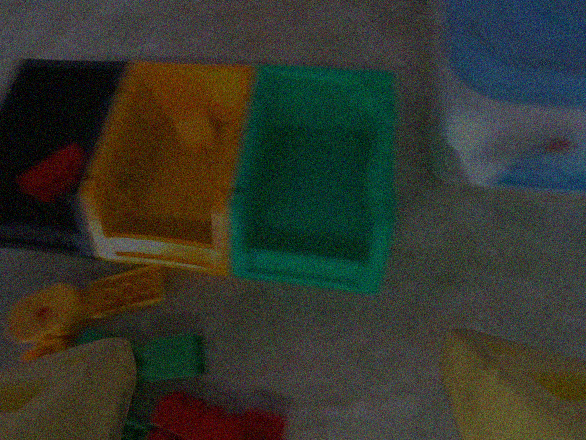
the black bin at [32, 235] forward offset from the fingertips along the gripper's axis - 23.7 cm
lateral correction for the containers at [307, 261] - right
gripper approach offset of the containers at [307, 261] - 19.1 cm
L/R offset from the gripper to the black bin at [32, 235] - left 22.7 cm
